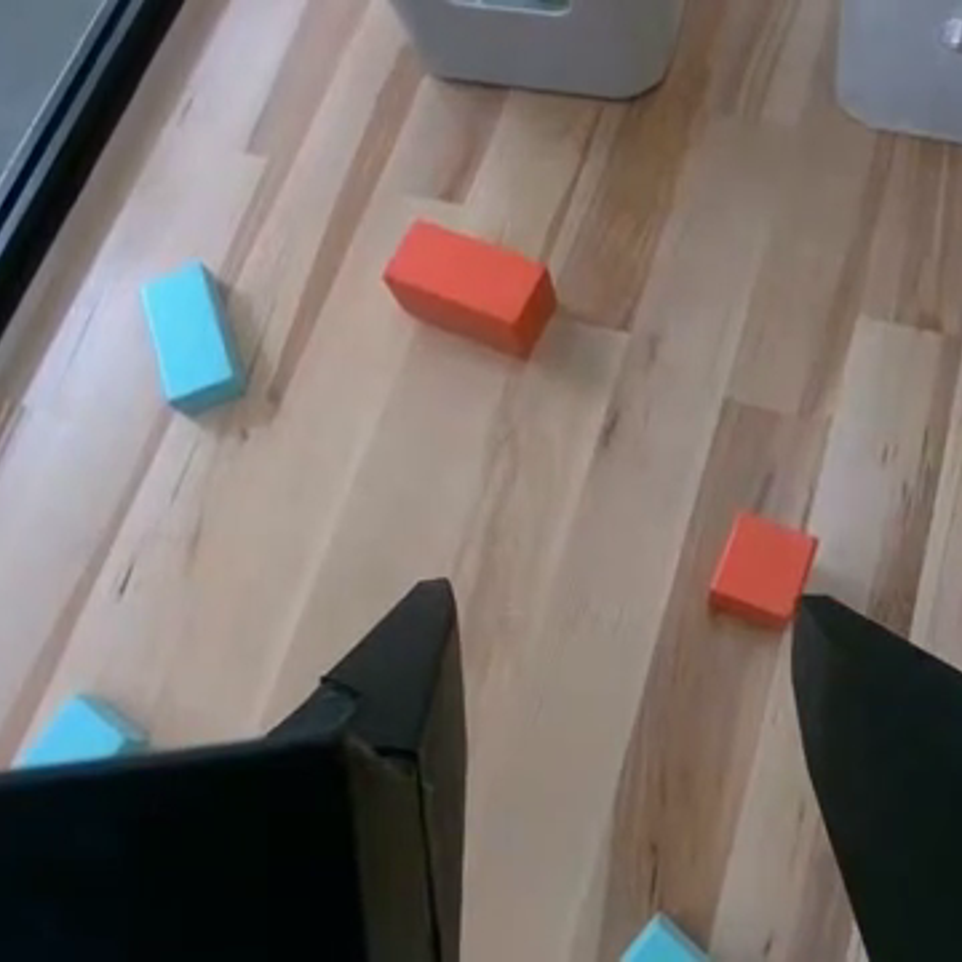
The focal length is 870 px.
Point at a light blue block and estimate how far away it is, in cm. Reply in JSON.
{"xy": [201, 375], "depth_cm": 35.4}
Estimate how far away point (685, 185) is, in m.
0.383
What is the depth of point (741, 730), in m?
0.309
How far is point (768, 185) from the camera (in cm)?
38.0
